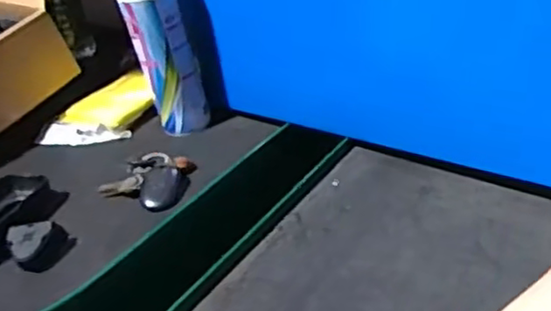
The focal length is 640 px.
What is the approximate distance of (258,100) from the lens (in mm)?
762

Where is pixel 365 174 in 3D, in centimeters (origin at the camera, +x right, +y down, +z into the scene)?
(8.8, 1.9, 60.7)

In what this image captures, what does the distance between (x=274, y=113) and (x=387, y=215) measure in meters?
0.261

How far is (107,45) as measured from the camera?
0.912m

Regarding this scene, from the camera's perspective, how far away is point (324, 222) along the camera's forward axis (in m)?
0.558

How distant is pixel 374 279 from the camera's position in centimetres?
48.6

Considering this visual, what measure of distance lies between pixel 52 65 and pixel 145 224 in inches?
10.52

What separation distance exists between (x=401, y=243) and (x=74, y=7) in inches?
22.38

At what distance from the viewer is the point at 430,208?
54.6 cm

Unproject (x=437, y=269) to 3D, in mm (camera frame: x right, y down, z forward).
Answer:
(126, 89, 480)

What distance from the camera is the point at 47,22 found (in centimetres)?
77.3

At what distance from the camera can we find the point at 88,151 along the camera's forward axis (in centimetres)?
73.1

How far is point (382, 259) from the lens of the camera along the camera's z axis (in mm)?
505

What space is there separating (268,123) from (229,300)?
24.1cm

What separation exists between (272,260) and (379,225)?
0.309 ft

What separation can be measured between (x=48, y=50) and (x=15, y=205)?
8.32 inches

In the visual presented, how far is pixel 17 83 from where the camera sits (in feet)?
2.551

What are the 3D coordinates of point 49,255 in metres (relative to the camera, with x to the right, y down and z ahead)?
(-0.185, 0.085, 0.597)
